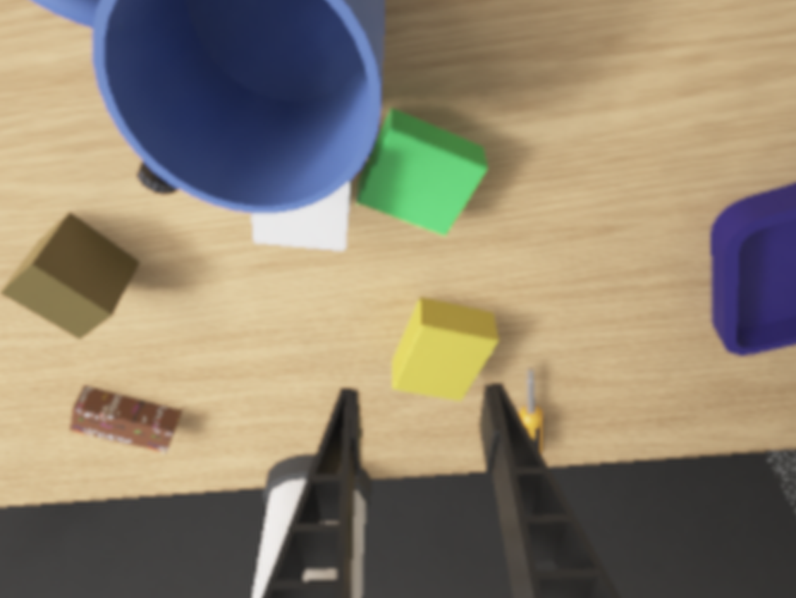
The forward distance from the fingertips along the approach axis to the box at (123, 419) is 14.9 cm.
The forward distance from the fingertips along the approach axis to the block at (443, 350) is 13.6 cm.
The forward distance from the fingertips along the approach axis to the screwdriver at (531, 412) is 15.0 cm.
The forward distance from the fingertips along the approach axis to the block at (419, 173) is 13.8 cm.
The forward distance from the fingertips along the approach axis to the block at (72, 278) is 12.8 cm.
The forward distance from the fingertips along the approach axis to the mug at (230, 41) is 15.6 cm.
